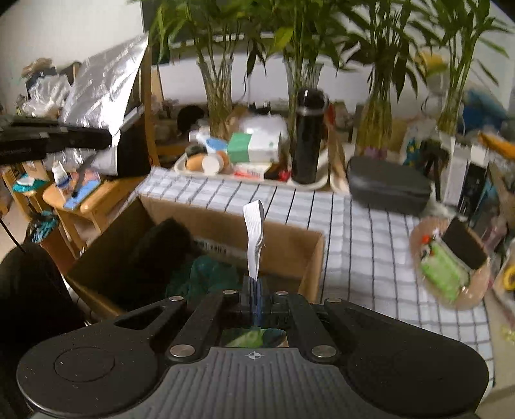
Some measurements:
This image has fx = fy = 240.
[request] Looking at the picture, what's the actual width of the black flask? No need to be exact. Tell me briefly.
[reply] Approximately 59 mm.
[request] what is distance between the black flask at pixel [312, 102] and the tray at pixel [322, 173]
No need to be exact. Tell me briefly.
[reply] Approximately 213 mm.
[request] In terms of distance to the camera, which is greater: the black flask or the cardboard box at pixel [292, 253]? Tell me briefly.
[reply] The black flask.
[request] How far is the tray at pixel [322, 173] from me, looking through this camera? No need to be exact. Tell me briefly.
[reply] Approximately 616 mm.
